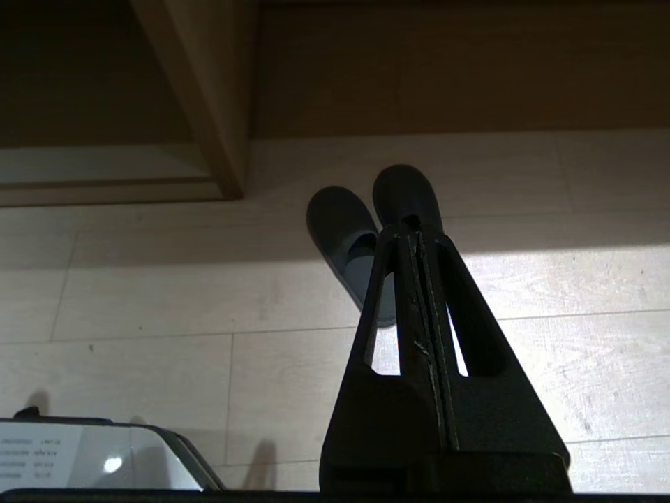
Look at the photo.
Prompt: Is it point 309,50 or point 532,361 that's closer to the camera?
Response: Point 532,361.

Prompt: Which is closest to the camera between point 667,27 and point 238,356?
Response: Point 238,356.

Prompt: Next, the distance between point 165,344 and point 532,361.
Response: Roughly 58.2 centimeters.

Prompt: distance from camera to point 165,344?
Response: Roughly 73.5 centimeters.

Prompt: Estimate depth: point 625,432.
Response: Roughly 63.3 centimeters.

